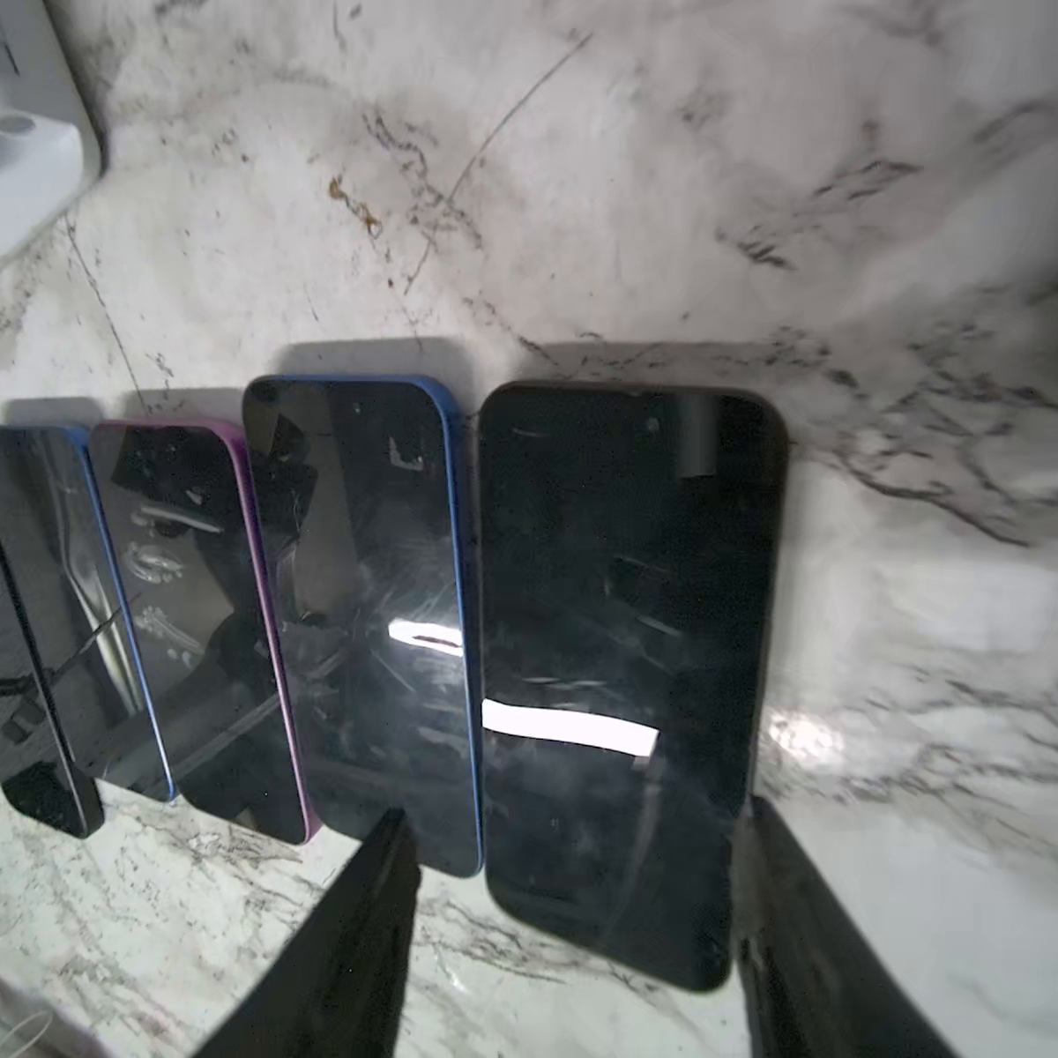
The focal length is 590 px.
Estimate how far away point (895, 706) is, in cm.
13.1
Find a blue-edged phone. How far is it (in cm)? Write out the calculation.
Pixel: (34, 460)
Edge pixels: (27, 427), (115, 784)
Apparent size = √((115 − 27)² + (784 − 427)²) = 368 px
Real size ≈ 14.4 cm
Depth = focal length × real size / apparent size = 590 × 14.4 / 368 = 23.1 cm
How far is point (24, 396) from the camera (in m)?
0.225
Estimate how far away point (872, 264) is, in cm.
11.3
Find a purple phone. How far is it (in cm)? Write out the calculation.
Pixel: (175, 490)
Edge pixels: (162, 420), (238, 822)
Apparent size = √((238 − 162)² + (822 − 420)²) = 409 px
Real size ≈ 14.3 cm
Depth = focal length × real size / apparent size = 590 × 14.3 / 409 = 20.6 cm
